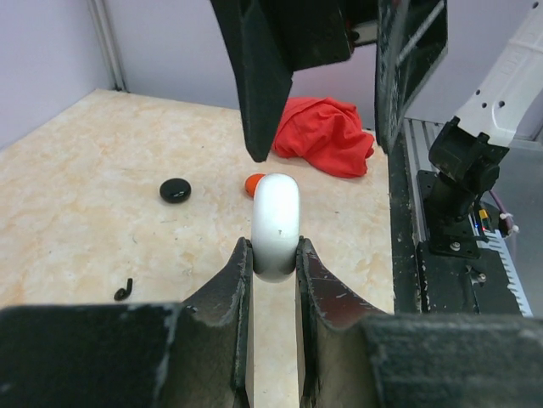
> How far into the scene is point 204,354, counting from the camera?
Approx. 5.0cm.
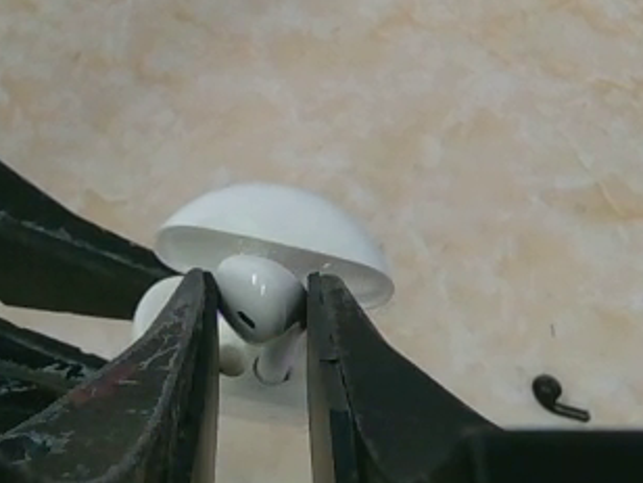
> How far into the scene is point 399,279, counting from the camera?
Approx. 47.9cm.
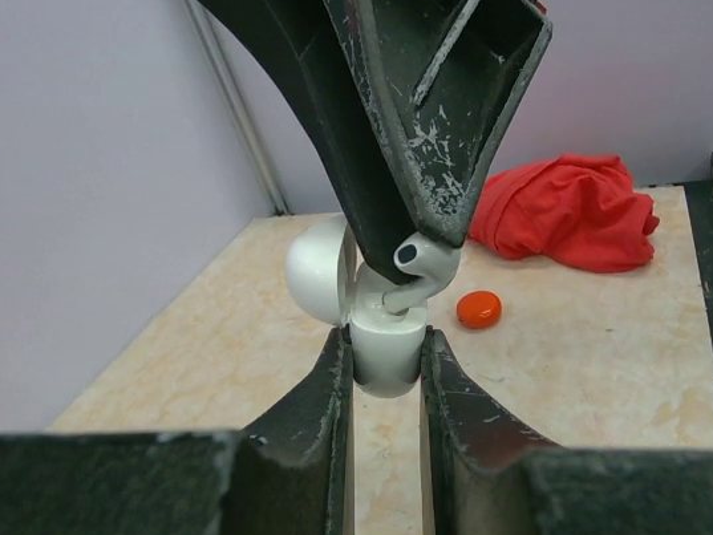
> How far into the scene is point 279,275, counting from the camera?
Approx. 77.3cm.
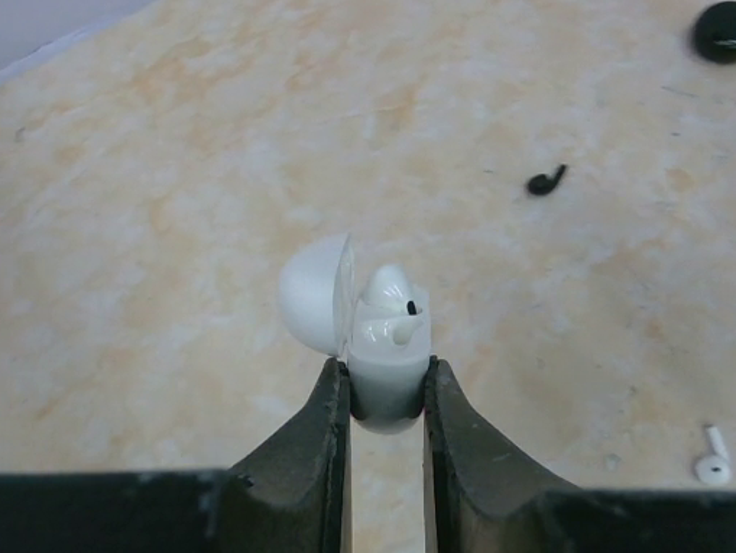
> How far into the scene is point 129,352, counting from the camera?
Approx. 37.8cm.
